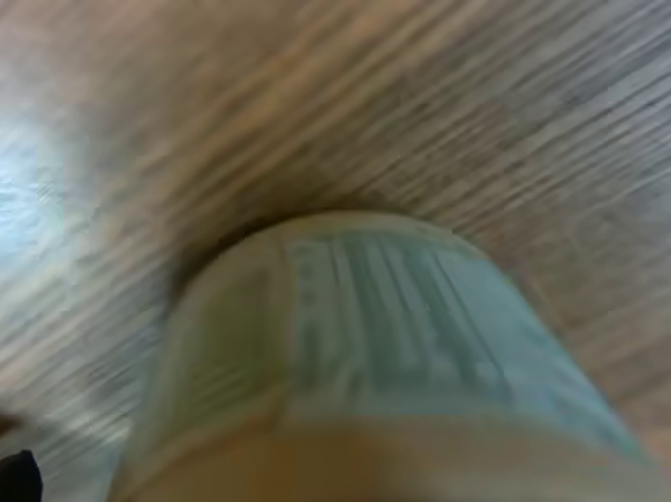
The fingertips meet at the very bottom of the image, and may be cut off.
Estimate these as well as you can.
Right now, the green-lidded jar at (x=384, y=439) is 4.6 centimetres from the gripper tips.
